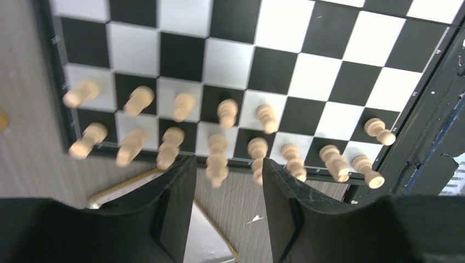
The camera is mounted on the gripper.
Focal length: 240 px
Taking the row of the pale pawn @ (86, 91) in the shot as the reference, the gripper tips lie below it.
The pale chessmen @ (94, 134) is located 5.0 inches from the end effector's fingertips.
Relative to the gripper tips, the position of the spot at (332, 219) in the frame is lower.
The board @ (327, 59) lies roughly 4.5 inches from the fingertips.
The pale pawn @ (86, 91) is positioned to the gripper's left.
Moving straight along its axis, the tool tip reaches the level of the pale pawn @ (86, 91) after 2.2 inches.
